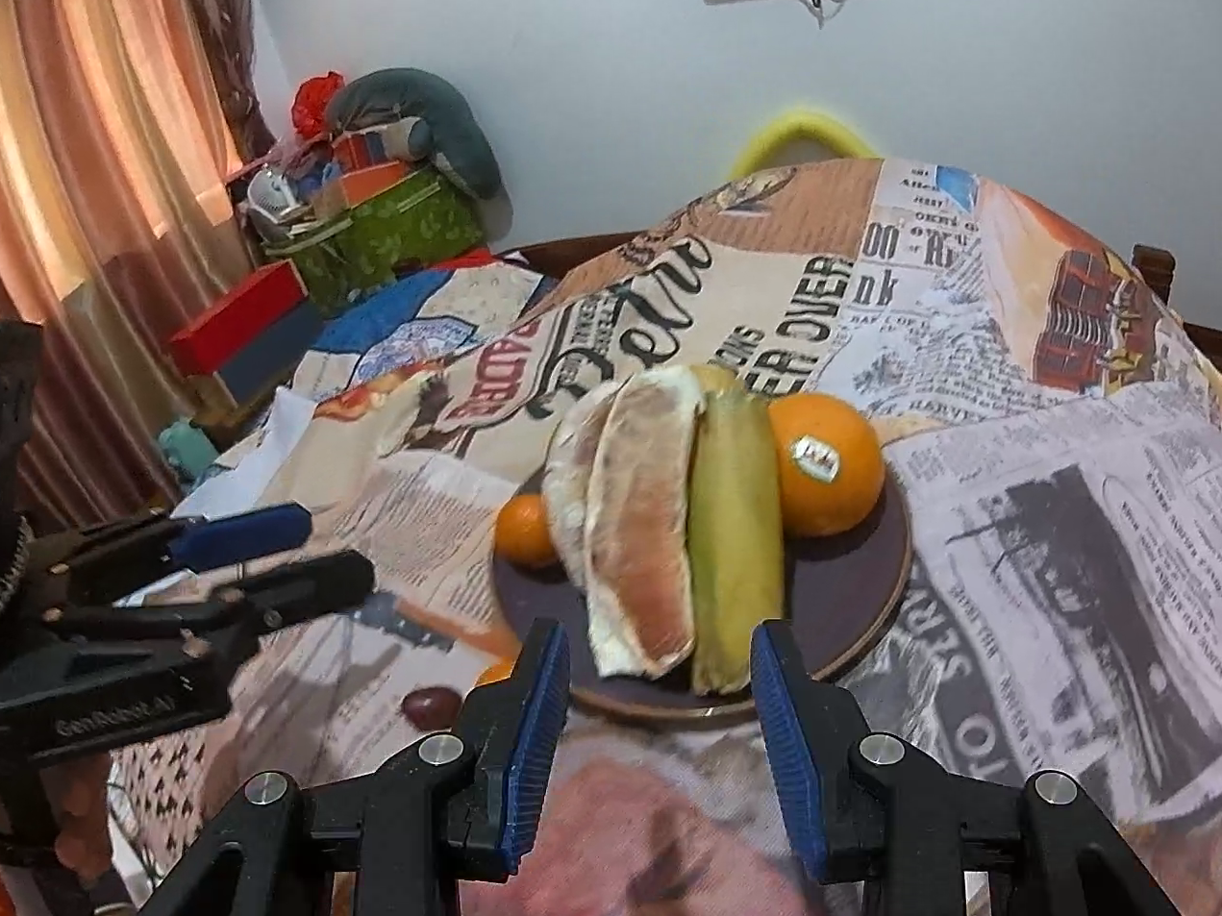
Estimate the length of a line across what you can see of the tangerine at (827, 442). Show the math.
Physical size ≈ 6.0 cm
Endpoints: (821, 394), (839, 533)
Size in the image = √((839 − 821)² + (533 − 394)²) = 140 px
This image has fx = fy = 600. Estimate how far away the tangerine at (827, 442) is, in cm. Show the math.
Depth = focal length × physical size ÷ size in the image = 600 × 6.0 ÷ 140 = 25.7 cm
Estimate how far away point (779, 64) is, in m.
1.107
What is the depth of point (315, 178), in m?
1.373
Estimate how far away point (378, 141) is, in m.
1.344
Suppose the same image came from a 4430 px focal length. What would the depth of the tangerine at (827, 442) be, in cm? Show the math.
Depth = focal length × physical size ÷ size in the image = 4430 × 6.0 ÷ 140 = 189.9 cm
